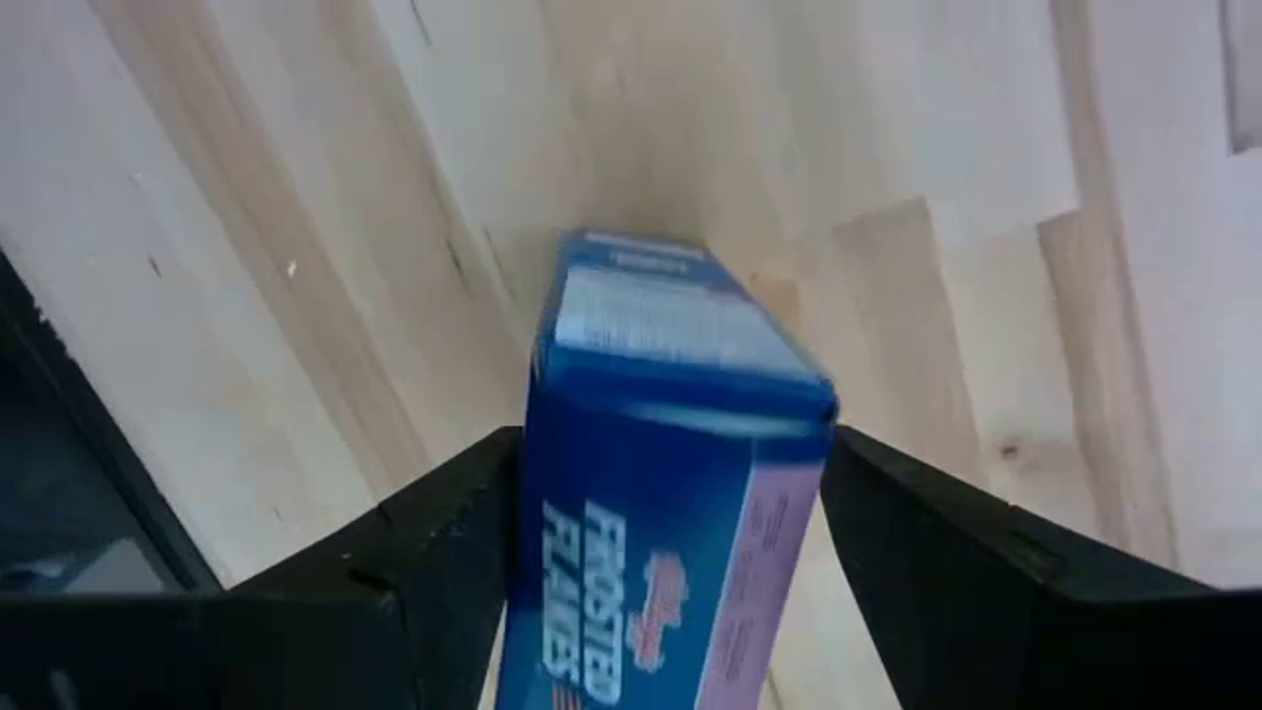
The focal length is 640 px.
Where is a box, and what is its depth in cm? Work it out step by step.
Location: (681, 411)
Endpoints: (522, 467), (810, 501)
Size in pixels = sqrt((810 - 522)^2 + (501 - 467)^2) = 290 px
Real size ≈ 3.9 cm
Distance = focal length * real size / size in pixels = 640 * 3.9 / 290 = 8.6 cm
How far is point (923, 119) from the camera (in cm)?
18.7
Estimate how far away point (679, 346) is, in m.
0.09
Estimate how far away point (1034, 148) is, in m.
0.19
